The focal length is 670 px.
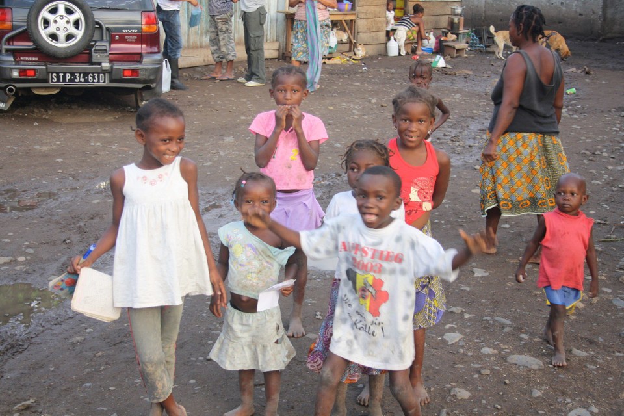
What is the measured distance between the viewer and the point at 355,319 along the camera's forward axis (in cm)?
283

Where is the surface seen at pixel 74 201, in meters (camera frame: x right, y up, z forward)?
(-2.13, 0.06, 6.04)

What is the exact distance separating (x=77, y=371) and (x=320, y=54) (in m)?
8.25

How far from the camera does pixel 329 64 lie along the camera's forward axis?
1453cm

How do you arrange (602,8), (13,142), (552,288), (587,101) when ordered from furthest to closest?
(602,8), (587,101), (13,142), (552,288)

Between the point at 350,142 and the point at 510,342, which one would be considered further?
the point at 350,142

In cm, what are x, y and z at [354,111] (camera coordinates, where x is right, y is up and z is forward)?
(63, 144, 1004)

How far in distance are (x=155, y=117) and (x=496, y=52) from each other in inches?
615

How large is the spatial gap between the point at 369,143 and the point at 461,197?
144 inches

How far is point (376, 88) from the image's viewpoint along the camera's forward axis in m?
12.1

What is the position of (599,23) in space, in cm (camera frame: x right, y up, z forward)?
(814, 521, 1908)

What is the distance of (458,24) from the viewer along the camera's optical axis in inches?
696

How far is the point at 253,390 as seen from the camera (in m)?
3.34

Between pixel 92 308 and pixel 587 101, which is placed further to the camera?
pixel 587 101

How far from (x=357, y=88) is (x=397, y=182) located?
948 centimetres

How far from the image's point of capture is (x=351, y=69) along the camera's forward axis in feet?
46.0

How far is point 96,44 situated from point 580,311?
6.27 meters

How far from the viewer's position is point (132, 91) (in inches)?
367

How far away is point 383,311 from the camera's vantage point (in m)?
2.77

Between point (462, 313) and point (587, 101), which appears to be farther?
point (587, 101)

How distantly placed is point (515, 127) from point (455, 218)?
1.25 m

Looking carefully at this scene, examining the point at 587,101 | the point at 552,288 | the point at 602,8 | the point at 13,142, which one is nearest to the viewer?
the point at 552,288

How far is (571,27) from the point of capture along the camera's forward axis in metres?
19.5
